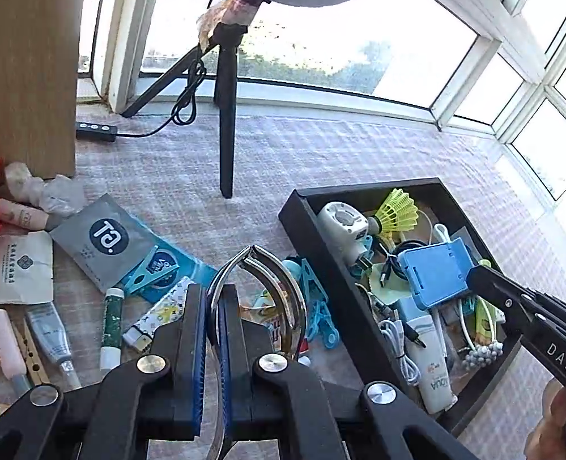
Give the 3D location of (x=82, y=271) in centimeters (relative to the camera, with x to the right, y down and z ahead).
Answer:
(-17.2, 3.9, 26.7)

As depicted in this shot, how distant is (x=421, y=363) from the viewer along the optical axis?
350 millimetres

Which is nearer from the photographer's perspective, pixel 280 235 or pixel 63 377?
pixel 63 377

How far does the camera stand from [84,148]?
344mm

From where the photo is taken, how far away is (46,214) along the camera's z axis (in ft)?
0.853

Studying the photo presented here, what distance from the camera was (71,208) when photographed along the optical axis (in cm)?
27.5

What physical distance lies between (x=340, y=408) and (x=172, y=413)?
0.036 meters

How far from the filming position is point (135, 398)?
2.42 inches

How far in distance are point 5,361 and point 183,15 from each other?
1.504 feet

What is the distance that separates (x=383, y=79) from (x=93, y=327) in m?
0.767

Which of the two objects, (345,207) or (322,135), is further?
(322,135)

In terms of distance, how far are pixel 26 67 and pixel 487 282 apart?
392 millimetres

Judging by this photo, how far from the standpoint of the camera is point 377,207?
50.5cm

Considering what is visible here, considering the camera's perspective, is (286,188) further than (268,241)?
Yes

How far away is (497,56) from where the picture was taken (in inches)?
36.51

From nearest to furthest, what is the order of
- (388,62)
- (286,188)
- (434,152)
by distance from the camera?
(286,188)
(388,62)
(434,152)

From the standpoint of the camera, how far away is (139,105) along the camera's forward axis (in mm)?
393

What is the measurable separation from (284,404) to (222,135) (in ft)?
1.105

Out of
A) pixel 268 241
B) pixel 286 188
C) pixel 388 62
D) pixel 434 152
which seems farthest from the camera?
pixel 434 152

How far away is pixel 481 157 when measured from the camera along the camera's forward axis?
1024 mm

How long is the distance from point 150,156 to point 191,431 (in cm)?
37.0

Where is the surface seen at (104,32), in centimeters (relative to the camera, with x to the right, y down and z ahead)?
(-20.5, -23.7, 32.7)

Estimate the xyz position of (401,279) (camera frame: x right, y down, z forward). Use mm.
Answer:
(149, 62, 414)
